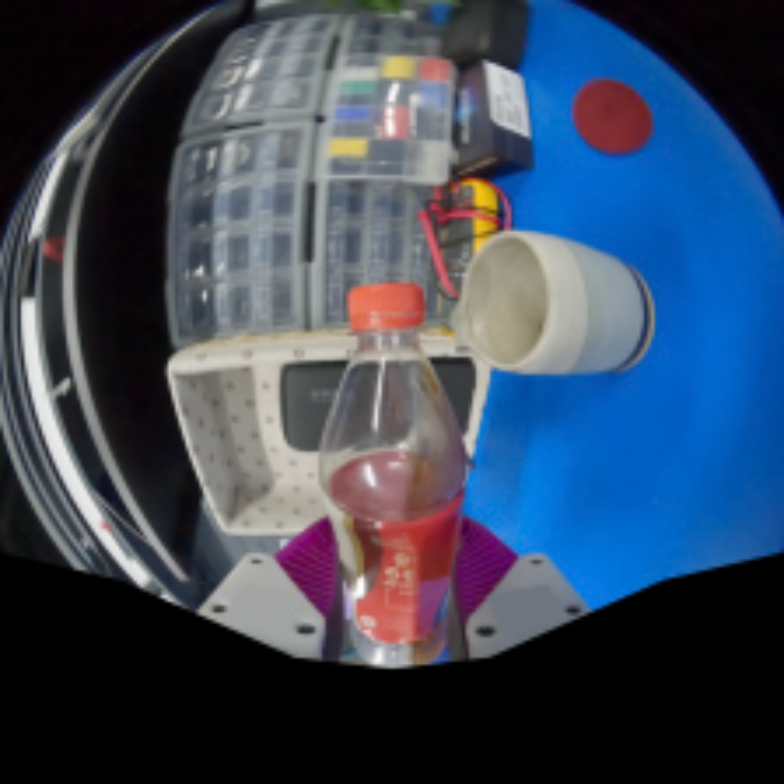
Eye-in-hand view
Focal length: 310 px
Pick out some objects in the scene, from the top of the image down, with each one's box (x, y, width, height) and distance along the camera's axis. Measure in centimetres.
clear plastic organizer box: [168, 122, 144, 224]; 26.4 cm
yellow multimeter: [438, 178, 62, 112]; 27.8 cm
clear plastic organizer box: [308, 182, 144, 147]; 32.4 cm
white ceramic cup: [452, 231, 202, 143]; 16.9 cm
white plastic basket: [168, 329, 322, 207]; 33.8 cm
black rectangular device: [280, 357, 196, 95]; 28.8 cm

